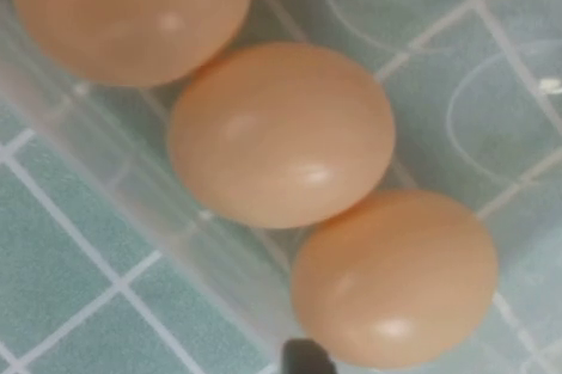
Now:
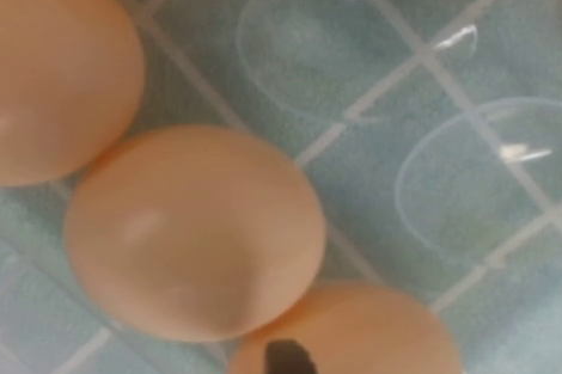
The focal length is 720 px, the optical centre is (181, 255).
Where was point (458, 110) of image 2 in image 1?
[500, 50]
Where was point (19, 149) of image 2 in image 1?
[150, 48]
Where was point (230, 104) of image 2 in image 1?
[307, 33]
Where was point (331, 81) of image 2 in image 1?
[396, 18]
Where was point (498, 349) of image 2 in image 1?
[518, 262]
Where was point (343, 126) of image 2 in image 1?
[405, 56]
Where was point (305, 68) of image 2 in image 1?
[374, 5]
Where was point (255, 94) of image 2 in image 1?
[329, 26]
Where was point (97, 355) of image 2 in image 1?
[173, 253]
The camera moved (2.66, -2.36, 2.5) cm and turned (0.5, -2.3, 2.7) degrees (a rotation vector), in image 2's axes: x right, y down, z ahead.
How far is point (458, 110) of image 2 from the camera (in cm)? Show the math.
Same point in image 1: (500, 50)
Lens distortion: small
With the camera's turn undone = (500, 50) rotated by (-0.5, 2.3, -2.7) degrees = (524, 37)
Parallax in y = 37 - 110 = -73 px
Pixels from centre = 37 - 255 = -218 px
Depth = (focal length * move down - pixels from centre * move ahead) / parallax = (720 * (-2.36) - (-218) * 2.5) / (-73) = (-1699.2 - (-545)) / (-73) = -1154.2 / (-73) = 15.8 cm
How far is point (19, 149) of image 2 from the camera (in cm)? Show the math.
Same point in image 1: (150, 48)
Lens distortion: small
With the camera's turn undone = (150, 48) rotated by (-0.5, 2.3, -2.7) degrees = (169, 56)
Parallax in x = 169 - 19 = 150 px
Pixels from centre = 169 - 181 = -12 px
Depth = (focal length * move right - pixels from centre * move ahead) / parallax = (720 * 2.66 - (-12) * 2.5) / 150 = (1915.2 - (-30)) / 150 = 1945.2 / 150 = 13.0 cm
